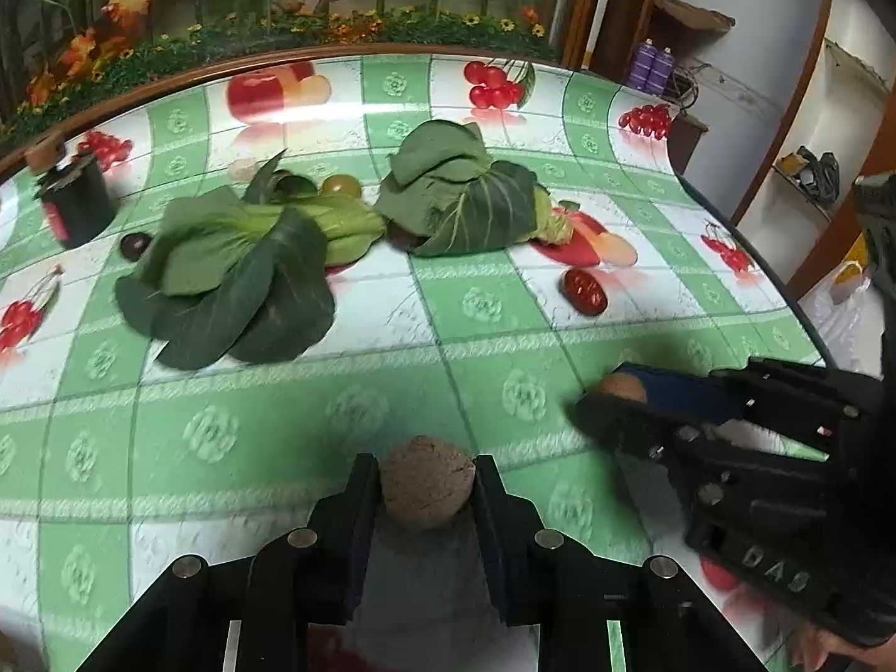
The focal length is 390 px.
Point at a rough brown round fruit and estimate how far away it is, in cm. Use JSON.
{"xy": [426, 482], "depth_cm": 11.1}
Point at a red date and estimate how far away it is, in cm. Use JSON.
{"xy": [586, 290], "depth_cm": 18.2}
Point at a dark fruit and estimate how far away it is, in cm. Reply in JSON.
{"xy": [134, 245], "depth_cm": 17.4}
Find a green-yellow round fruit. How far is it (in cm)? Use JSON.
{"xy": [341, 186], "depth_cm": 19.9}
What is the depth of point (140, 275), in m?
0.13
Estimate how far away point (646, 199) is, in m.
0.30
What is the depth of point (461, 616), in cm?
10.7
